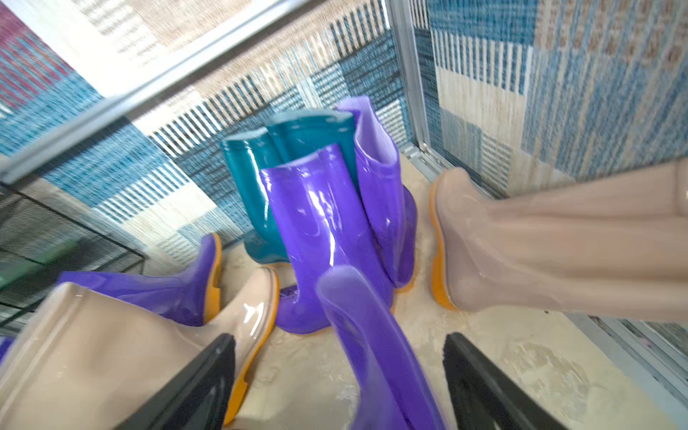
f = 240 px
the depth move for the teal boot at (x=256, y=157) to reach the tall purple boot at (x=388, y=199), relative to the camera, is closer
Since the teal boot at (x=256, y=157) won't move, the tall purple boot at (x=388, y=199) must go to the left in the image to meet it.
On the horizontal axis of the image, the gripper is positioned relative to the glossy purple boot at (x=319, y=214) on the right.
